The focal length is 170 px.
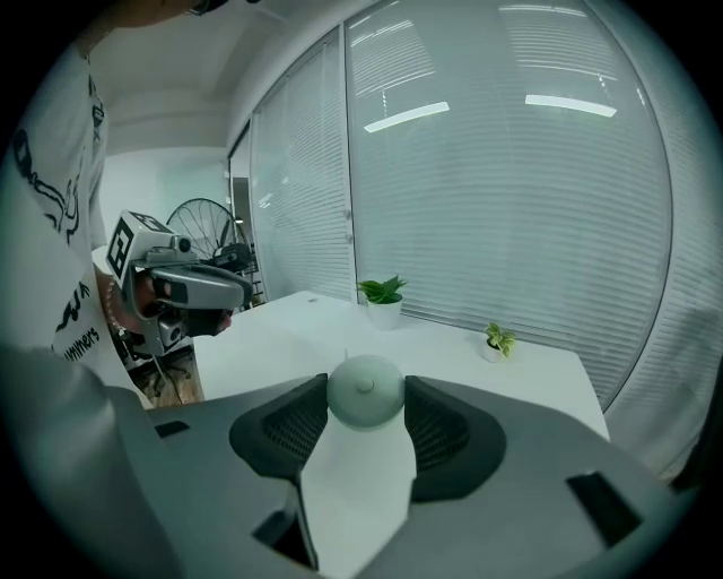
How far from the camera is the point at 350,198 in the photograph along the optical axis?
24.85 inches

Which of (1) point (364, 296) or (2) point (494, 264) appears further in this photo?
(1) point (364, 296)

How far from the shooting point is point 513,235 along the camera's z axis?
14.09 inches

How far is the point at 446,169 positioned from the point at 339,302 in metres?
0.645

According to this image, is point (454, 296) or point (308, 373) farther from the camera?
point (454, 296)

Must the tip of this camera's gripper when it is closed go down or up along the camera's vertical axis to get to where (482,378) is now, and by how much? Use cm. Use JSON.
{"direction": "down", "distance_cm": 13.4}

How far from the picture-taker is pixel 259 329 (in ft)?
1.831

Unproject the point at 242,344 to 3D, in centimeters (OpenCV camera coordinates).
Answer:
(-39.0, 17.2, 47.2)

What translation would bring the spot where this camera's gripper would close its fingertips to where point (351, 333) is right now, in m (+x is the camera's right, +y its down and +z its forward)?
(-0.028, 0.078, 0.417)

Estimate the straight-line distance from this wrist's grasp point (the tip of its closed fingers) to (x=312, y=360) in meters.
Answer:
0.348

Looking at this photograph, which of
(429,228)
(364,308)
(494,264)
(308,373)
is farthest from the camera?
(364,308)

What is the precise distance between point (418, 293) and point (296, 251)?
29.18 inches

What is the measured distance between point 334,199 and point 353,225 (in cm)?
15.6

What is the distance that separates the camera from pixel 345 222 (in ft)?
2.219

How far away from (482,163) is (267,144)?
1.396 m

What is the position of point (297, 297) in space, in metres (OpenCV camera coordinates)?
(-0.339, 0.036, 0.851)

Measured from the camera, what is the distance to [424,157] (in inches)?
17.28

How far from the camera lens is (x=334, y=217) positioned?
707 millimetres

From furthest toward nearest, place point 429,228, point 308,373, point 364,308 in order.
1. point 364,308
2. point 429,228
3. point 308,373

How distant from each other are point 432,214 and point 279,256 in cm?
102.0

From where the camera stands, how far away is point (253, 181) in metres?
1.166

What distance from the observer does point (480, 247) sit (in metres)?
0.422

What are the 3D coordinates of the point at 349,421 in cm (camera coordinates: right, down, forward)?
(-0.8, 7.6, 8.5)

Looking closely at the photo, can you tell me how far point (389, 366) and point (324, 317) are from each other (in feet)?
1.833

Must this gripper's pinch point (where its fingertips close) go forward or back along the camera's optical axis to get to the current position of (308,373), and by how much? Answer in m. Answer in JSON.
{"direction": "forward", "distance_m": 0.257}

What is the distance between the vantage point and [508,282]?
1.291ft
